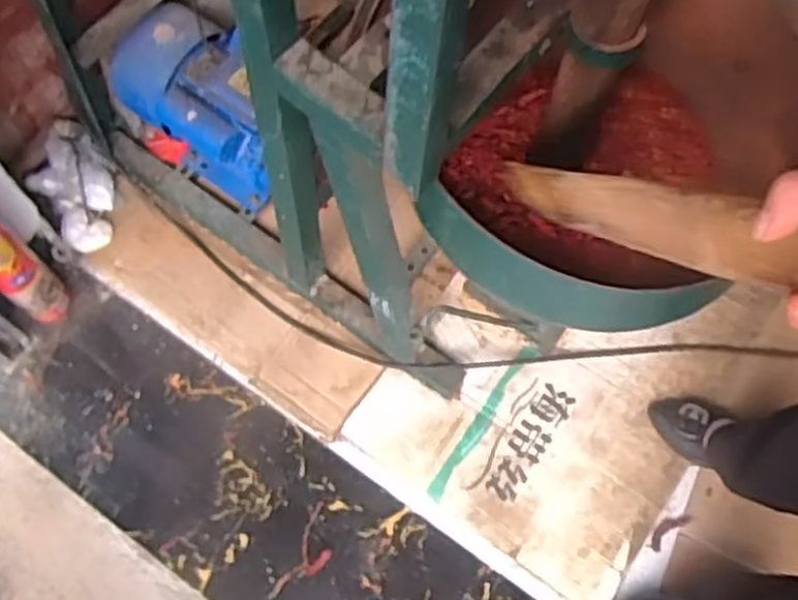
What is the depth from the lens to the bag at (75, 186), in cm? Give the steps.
Edge pixels: (44, 134), (114, 233)
Physical span across the view: about 17.9 cm
Span in pixels = sqrt((114 - 44)^2 + (233 - 134)^2) = 121 px
Focal length: about 800 px
Depth = focal length * physical span / span in pixels = 800 * 17.9 / 121 = 118.3 cm
